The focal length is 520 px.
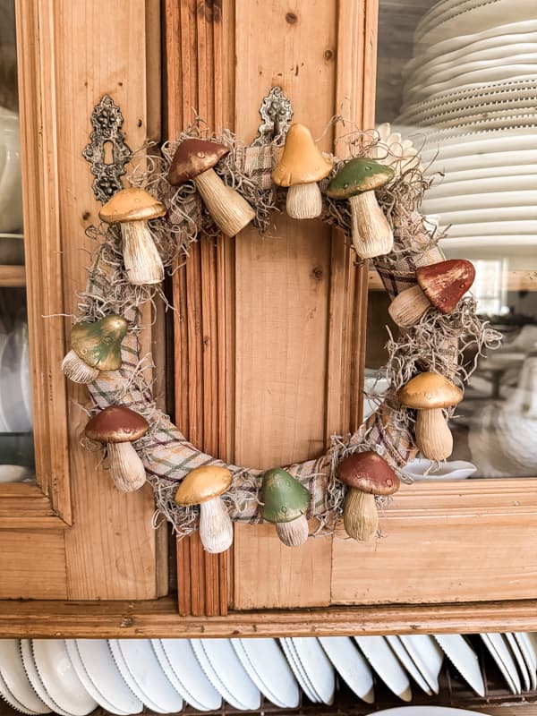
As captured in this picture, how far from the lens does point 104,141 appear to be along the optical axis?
1.62 ft

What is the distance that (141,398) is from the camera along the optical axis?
0.49m

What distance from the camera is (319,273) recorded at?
519 millimetres

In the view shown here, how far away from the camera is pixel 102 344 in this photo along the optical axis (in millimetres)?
434

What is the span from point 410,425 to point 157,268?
267 mm

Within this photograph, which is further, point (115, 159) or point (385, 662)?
point (385, 662)

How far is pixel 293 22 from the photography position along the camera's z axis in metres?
0.48

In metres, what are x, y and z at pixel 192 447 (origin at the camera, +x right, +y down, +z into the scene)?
(-0.07, 0.09, 0.51)

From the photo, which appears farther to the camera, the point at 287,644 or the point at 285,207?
the point at 287,644

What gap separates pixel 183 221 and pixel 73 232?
12 cm

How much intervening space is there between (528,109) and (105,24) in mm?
418

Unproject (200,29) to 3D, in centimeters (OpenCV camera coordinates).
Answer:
(-6, -30, 47)

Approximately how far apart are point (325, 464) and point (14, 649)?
0.44m

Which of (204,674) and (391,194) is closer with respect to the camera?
(391,194)

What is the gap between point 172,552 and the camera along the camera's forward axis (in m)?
0.57

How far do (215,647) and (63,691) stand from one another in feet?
0.58

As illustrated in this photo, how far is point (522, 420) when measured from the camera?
1.89 ft

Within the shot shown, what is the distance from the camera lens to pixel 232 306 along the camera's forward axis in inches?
20.5

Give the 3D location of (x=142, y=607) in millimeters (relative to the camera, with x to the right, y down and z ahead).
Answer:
(-133, 264, 552)

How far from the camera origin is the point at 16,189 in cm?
52

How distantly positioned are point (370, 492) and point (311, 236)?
250mm
